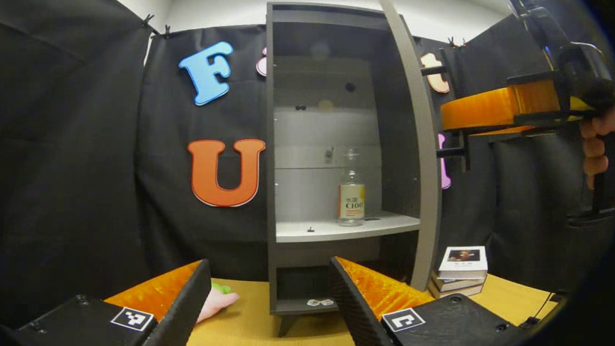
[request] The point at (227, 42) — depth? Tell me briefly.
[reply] About 94.8 cm.
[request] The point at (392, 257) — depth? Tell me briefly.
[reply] About 64.0 cm.
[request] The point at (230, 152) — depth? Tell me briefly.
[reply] About 88.6 cm.
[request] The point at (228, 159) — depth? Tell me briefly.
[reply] About 88.2 cm.
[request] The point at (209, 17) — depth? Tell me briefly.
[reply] About 134.0 cm.
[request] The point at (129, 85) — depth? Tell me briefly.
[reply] About 74.3 cm.
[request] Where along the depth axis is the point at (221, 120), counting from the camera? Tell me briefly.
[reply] 90.5 cm from the camera.
